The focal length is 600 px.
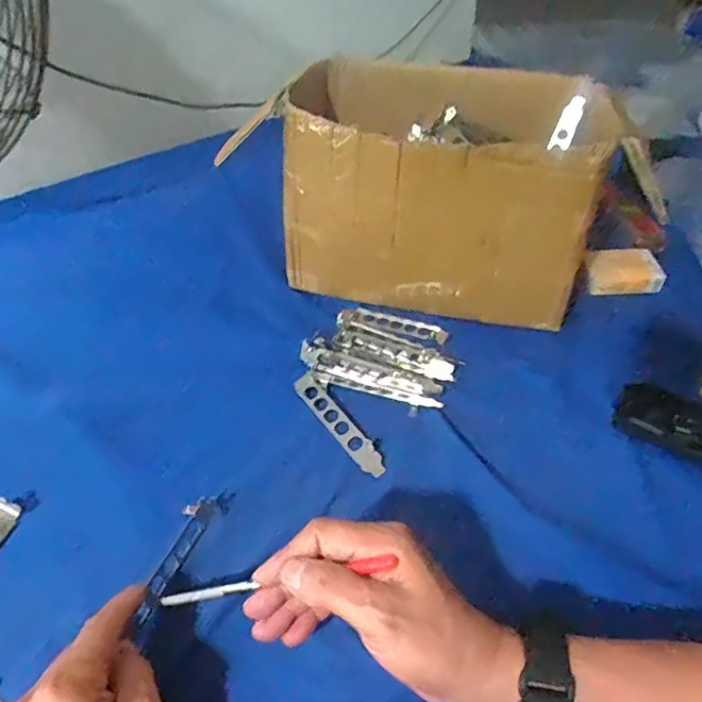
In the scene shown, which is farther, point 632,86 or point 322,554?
point 632,86

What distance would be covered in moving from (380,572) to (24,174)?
109.4 centimetres

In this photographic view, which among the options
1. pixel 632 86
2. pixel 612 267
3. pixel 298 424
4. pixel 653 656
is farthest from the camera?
pixel 632 86

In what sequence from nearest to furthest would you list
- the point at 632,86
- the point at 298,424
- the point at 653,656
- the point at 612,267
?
the point at 653,656 → the point at 298,424 → the point at 612,267 → the point at 632,86

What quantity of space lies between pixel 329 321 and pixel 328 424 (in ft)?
0.46

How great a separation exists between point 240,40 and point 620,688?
5.472ft

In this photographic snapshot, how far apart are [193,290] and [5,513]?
268 millimetres

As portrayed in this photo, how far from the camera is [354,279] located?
62.9 centimetres

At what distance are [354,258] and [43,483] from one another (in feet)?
1.13

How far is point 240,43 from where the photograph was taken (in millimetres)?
1593

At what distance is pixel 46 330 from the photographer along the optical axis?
23.95 inches

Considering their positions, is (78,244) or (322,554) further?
(78,244)

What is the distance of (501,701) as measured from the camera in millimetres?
311

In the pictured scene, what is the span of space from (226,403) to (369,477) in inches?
5.91

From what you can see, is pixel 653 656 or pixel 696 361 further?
pixel 696 361

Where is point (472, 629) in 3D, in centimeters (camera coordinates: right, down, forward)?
(6.4, 14.6, 31.6)

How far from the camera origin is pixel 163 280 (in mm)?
635

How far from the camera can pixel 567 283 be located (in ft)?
1.90

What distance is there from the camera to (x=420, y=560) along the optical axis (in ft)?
1.07

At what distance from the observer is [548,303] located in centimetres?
60.2

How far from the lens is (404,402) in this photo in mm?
534

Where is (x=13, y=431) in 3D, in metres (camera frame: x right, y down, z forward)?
(-0.289, 0.069, 0.517)

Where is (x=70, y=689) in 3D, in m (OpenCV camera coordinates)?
(-0.137, 0.165, 0.295)
